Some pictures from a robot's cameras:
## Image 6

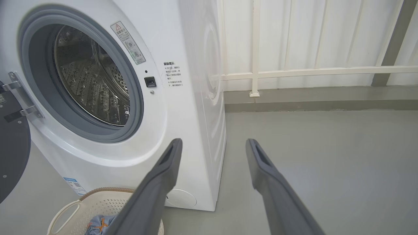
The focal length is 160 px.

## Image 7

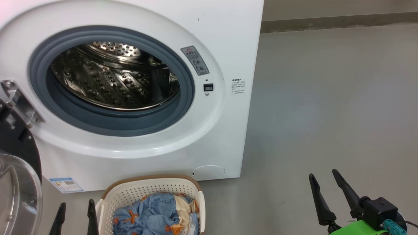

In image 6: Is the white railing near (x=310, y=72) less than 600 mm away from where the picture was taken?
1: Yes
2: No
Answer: 2
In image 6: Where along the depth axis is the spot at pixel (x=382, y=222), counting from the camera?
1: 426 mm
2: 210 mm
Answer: 1
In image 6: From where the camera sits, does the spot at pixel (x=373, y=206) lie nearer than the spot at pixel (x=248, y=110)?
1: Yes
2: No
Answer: 1
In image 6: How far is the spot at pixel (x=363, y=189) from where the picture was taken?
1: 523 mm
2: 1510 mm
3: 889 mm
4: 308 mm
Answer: 1
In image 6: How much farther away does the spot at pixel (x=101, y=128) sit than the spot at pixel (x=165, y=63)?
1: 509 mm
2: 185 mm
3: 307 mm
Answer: 2
